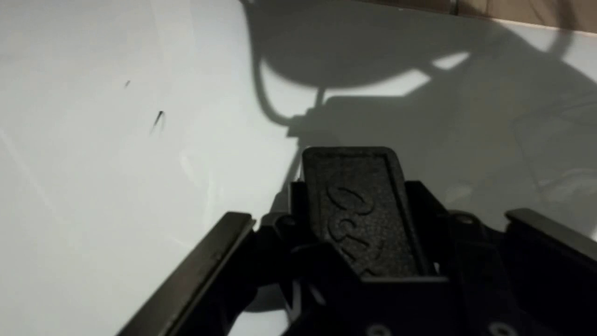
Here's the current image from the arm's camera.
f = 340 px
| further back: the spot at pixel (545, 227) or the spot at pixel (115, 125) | spot at pixel (115, 125) |
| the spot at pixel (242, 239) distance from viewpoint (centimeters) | 11.1 |
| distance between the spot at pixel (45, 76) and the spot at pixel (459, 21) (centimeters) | 45.7 |
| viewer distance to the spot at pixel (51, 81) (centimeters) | 30.2 |
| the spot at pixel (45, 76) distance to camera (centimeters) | 30.5 |
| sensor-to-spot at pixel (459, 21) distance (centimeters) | 42.9 |
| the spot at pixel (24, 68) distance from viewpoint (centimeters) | 31.0 |
